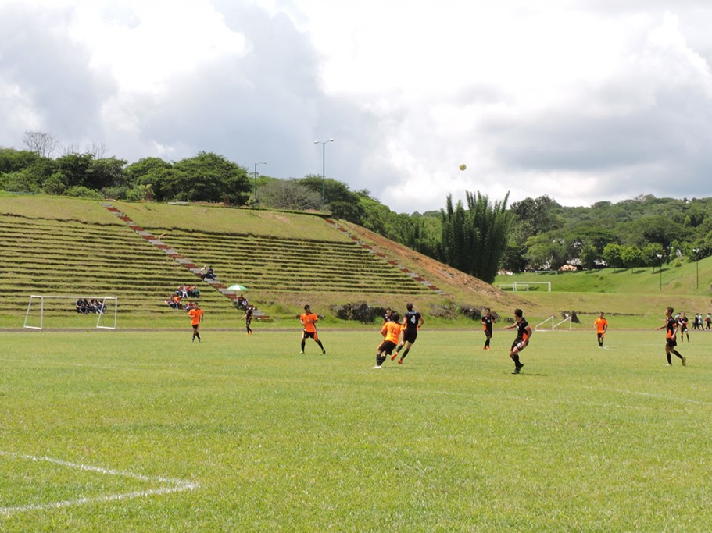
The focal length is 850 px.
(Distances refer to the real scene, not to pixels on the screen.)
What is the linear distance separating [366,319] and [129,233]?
26.5m

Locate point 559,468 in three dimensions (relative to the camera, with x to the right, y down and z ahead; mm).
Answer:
(2257, 2249, 9443)

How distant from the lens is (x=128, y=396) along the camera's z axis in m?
15.3

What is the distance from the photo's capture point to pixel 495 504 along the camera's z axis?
783cm

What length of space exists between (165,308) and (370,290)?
74.2ft

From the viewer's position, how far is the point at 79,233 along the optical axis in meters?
75.6

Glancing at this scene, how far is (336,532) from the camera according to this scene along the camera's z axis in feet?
22.6

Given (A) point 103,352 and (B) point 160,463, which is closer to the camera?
(B) point 160,463

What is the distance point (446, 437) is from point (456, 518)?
13.1 ft

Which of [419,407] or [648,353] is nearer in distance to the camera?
[419,407]

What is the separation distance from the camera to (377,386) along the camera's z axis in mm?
18069

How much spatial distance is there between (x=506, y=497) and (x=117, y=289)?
2308 inches

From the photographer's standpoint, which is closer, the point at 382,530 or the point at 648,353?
the point at 382,530

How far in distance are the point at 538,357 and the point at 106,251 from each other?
166 feet

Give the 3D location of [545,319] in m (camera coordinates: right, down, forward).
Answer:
(17.37, 4.89, 78.10)

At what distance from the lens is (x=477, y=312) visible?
75.0 meters

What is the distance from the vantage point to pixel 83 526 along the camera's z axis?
22.7 feet

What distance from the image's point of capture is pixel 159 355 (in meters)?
27.4

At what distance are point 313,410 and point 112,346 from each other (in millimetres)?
20113

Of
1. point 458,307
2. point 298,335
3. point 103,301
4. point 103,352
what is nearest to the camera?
point 103,352

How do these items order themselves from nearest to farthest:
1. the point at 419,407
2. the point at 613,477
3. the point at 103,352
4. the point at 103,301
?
the point at 613,477 < the point at 419,407 < the point at 103,352 < the point at 103,301

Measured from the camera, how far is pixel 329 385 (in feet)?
58.8

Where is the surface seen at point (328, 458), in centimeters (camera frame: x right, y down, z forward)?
(-32, 222, 980)
